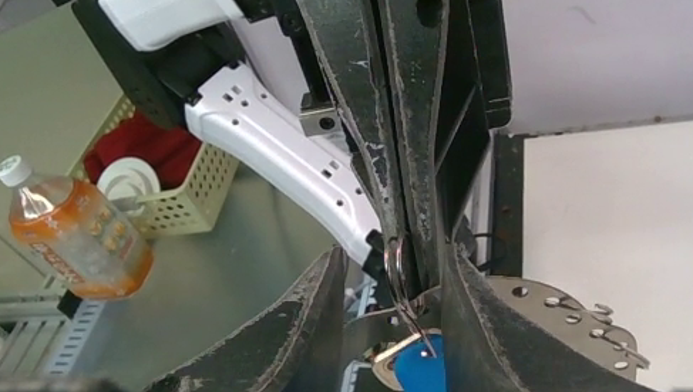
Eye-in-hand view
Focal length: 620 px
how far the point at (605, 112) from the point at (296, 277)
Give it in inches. 17.0
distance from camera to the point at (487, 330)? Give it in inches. 3.6
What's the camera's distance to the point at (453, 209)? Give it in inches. 7.2
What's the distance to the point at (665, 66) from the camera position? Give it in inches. 26.9
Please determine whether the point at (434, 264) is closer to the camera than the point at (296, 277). Yes.
